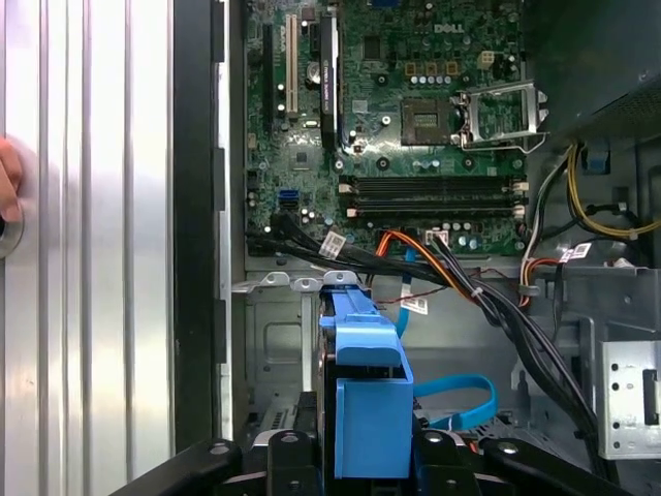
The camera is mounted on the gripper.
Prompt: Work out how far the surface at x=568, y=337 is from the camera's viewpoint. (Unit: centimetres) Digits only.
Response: 35.8

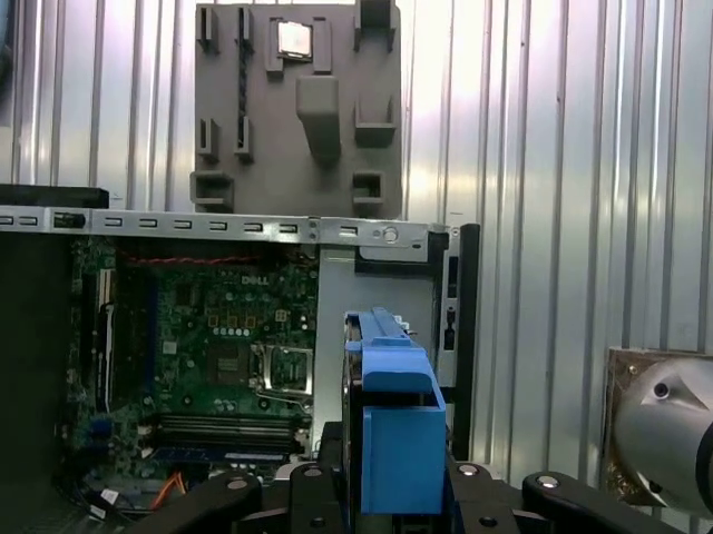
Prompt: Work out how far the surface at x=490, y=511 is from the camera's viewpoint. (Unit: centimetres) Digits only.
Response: 9.3

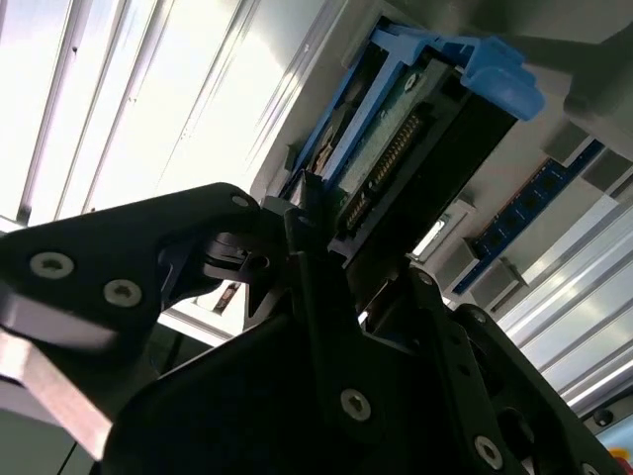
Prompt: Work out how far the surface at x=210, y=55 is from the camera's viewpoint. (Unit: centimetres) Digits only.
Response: 23.0

